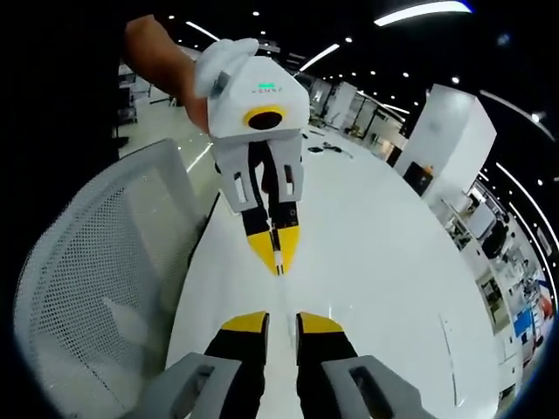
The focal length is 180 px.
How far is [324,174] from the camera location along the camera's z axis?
0.655m

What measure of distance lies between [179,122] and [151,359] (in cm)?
399.1

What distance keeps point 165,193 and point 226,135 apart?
184 millimetres

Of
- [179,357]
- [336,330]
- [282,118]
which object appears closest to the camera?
[336,330]

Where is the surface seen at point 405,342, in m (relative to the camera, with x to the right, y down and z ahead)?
(0.244, 0.228, 0.241)

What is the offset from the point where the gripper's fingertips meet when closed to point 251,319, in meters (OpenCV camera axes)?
(-0.027, -0.002, -0.033)

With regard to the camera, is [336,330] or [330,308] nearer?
[336,330]

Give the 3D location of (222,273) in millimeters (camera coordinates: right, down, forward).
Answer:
(-85, 72, 258)

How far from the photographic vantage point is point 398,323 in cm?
27.2

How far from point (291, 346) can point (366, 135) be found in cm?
628.4

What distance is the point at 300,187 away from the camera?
0.170 m

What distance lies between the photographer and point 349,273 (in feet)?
1.102

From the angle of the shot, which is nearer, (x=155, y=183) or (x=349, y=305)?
(x=155, y=183)

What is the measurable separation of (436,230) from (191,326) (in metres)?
1.077

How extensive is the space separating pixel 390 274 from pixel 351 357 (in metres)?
0.393

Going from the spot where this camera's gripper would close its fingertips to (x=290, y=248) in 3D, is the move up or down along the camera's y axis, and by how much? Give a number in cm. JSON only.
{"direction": "up", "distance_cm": 3.3}

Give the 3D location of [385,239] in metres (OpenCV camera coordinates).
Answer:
(0.305, 0.042, 0.471)

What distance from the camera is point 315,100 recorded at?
474.0cm

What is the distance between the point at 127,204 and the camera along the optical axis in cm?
17.6

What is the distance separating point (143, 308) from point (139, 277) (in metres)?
0.040

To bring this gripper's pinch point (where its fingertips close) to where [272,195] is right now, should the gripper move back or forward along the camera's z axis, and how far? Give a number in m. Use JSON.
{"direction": "forward", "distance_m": 0.047}

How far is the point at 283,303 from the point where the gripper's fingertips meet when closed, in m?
0.140

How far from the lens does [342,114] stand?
471.4 cm

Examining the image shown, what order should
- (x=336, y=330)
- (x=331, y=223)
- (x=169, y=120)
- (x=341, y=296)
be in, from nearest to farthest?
(x=336, y=330) → (x=341, y=296) → (x=331, y=223) → (x=169, y=120)

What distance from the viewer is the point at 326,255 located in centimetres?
35.4

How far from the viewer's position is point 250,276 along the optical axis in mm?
271

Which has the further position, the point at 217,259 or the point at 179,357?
the point at 217,259
